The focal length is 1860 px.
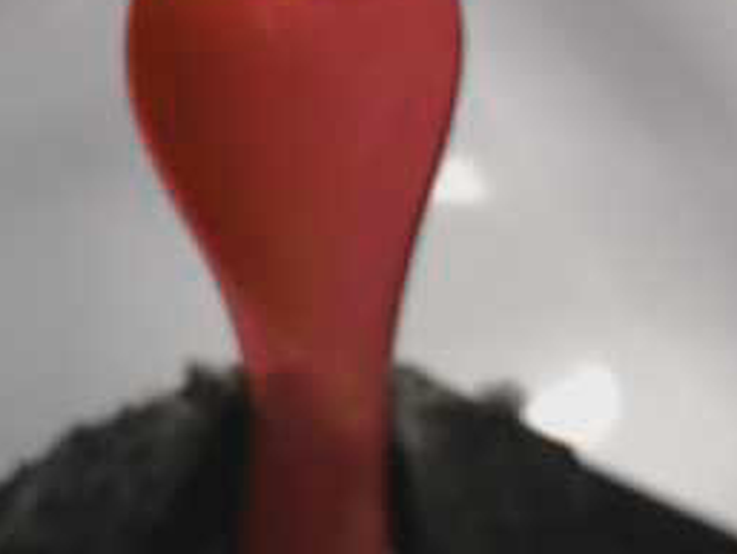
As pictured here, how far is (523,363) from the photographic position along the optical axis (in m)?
0.28

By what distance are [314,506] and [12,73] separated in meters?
0.12

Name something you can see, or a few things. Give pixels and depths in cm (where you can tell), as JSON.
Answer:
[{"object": "spoon", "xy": [296, 182]}, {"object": "bowl", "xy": [704, 297], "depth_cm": 26.1}]

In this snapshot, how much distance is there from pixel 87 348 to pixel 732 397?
0.312 ft

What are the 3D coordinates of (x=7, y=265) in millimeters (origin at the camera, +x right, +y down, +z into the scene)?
(-53, -2, 274)

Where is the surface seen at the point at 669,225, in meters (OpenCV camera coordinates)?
(0.042, -0.007, 0.264)

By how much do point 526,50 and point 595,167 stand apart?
0.066ft

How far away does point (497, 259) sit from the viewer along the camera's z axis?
0.28m

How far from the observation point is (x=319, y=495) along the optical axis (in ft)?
0.52

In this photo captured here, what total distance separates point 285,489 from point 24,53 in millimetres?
121

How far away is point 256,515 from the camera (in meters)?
0.16

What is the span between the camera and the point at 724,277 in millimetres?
257

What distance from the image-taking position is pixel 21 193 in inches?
10.74

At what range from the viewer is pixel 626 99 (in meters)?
0.26

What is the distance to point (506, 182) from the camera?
0.28m
